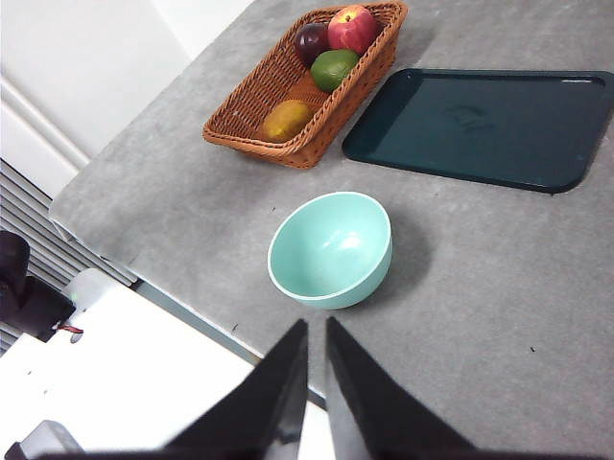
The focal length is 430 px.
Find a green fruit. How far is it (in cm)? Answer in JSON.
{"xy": [335, 70], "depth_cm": 56.8}
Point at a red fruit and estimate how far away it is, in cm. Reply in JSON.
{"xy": [352, 27], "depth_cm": 57.6}
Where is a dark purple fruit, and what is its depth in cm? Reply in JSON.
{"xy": [312, 43], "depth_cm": 62.1}
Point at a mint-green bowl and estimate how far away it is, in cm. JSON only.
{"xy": [331, 249], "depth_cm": 44.3}
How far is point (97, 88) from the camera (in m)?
1.443
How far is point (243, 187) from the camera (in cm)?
58.7
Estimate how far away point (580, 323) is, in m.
0.320
